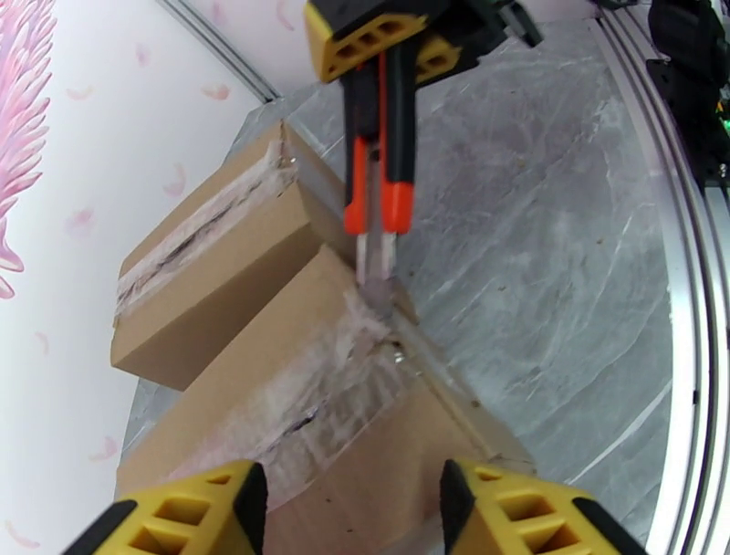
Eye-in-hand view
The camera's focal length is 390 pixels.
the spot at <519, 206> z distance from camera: 32.5 centimeters
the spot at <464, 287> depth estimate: 32.3 centimeters
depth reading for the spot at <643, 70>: 29.0 centimeters
